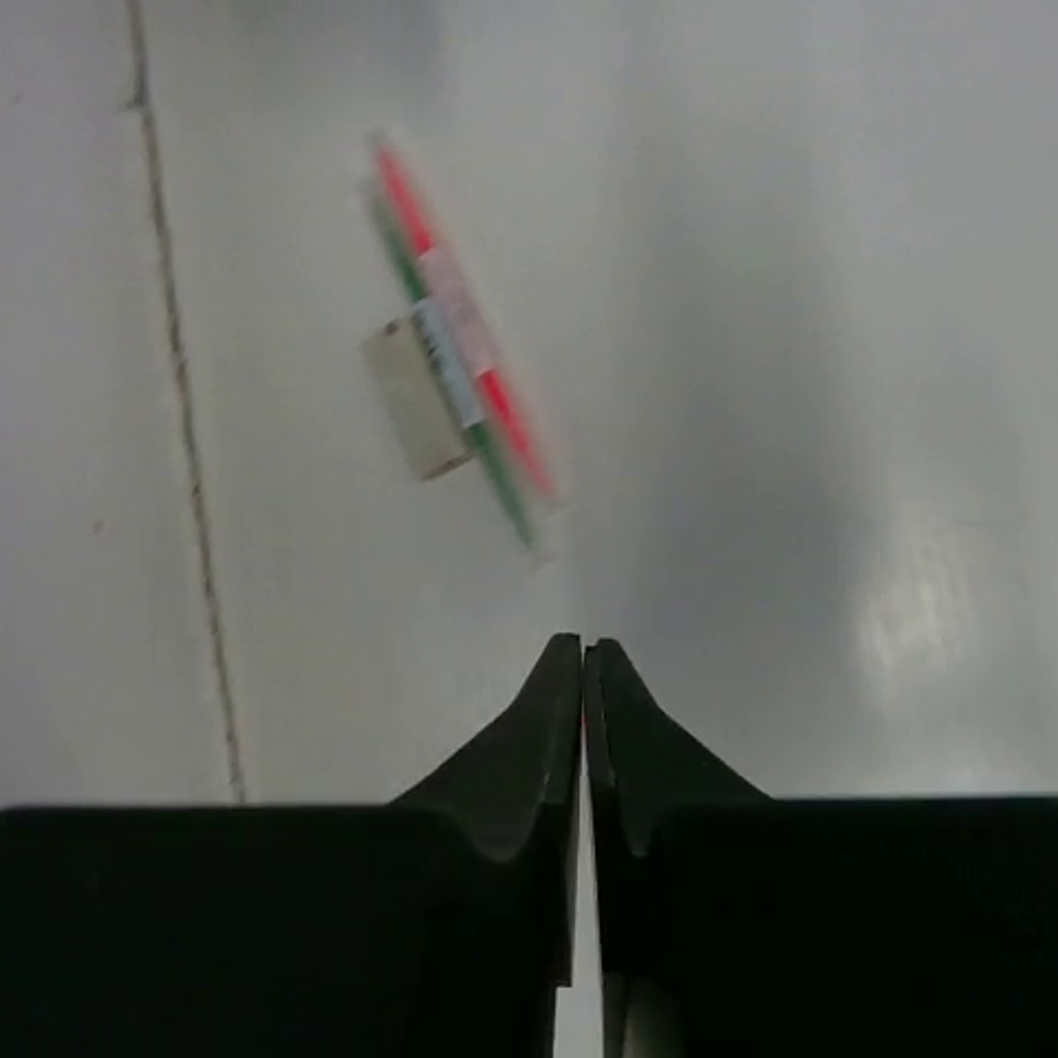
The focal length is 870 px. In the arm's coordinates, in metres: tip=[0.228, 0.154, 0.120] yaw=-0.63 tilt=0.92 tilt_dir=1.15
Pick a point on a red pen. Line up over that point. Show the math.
Red pen: at (439, 270)
Spot straight below the gripper: (693, 620)
Error right in the picture ≈ -0.088 m
Error up in the picture ≈ 0.122 m
Picture right, in the arm's axes = (cos(yaw), sin(yaw)) = (cos(-0.63), sin(-0.63)) = (0.808, -0.589)
Picture up, in the arm's axes = (-sin(yaw), cos(yaw)) = (0.589, 0.808)
Move = error right × picture right + error up × picture up = -0.088 × (0.808, -0.589) + 0.122 × (0.589, 0.808) = (0.001, 0.150) m
Goal = tip + move = (0.228, 0.154) + (0.001, 0.150) = (0.229, 0.304) m
Distance to move = √(0.001² + 0.150²) = 0.150 m
Lined up already (within 0.02 m)? 0.150 ≥ 0.02, so no
